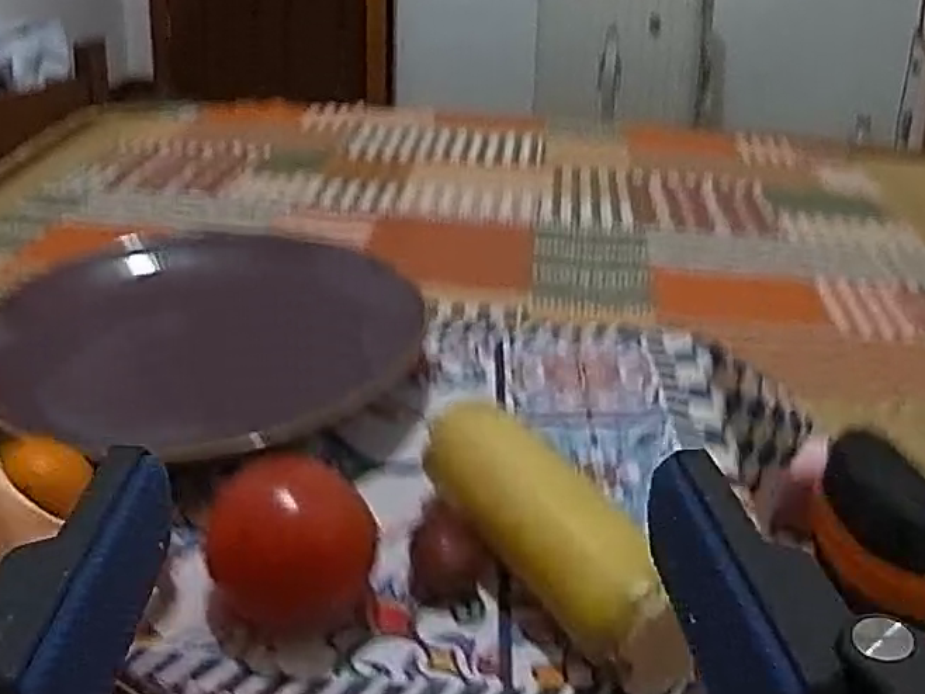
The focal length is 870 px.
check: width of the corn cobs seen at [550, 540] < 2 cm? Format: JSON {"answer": false}
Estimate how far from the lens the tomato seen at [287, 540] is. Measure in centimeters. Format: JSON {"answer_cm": 21}
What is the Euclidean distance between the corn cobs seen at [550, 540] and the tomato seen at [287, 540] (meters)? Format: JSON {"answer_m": 0.07}
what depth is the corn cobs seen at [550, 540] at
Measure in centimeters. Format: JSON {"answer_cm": 22}
